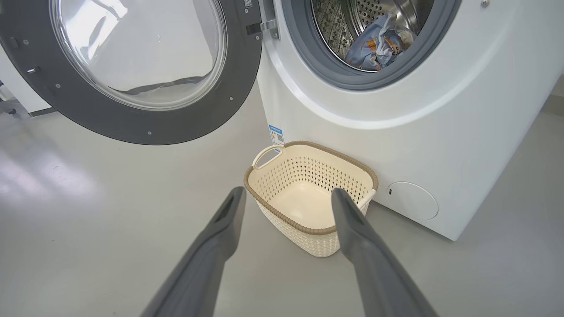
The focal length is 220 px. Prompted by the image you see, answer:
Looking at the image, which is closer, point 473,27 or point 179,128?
point 473,27

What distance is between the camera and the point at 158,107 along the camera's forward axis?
1.410ft

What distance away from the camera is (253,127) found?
935 mm

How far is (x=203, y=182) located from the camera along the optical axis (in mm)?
713

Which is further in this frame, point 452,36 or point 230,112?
point 230,112

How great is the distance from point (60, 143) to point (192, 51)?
4.270 feet

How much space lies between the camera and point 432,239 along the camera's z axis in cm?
44.3

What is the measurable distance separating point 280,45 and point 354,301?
541mm

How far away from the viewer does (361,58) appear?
45.6 centimetres

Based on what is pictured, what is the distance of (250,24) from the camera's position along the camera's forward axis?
44.0 cm

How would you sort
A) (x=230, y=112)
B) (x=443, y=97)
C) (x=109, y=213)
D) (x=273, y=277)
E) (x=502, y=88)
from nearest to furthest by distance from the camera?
(x=502, y=88)
(x=443, y=97)
(x=273, y=277)
(x=230, y=112)
(x=109, y=213)

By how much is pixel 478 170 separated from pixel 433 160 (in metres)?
0.061

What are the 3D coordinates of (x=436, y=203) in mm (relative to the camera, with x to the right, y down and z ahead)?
(289, 85, 396)

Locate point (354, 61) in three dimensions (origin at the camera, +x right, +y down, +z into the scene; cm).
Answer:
(16.2, -21.3, 47.6)

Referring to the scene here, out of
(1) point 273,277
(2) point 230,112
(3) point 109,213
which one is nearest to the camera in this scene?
(1) point 273,277

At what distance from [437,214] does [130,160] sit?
106.9 centimetres

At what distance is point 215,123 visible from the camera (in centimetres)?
50.9

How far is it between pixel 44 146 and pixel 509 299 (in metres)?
1.923

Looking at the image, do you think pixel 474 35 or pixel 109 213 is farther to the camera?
pixel 109 213

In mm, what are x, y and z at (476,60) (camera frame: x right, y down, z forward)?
(244, -121, 260)

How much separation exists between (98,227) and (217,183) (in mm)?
371

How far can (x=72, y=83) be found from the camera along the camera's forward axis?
357 millimetres

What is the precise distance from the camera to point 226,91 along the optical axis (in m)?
0.479
